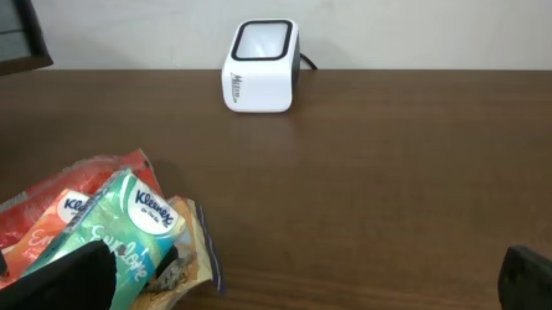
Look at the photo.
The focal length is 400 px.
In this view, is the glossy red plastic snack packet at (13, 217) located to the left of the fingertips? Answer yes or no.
Yes
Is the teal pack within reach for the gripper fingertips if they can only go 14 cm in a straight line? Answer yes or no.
No
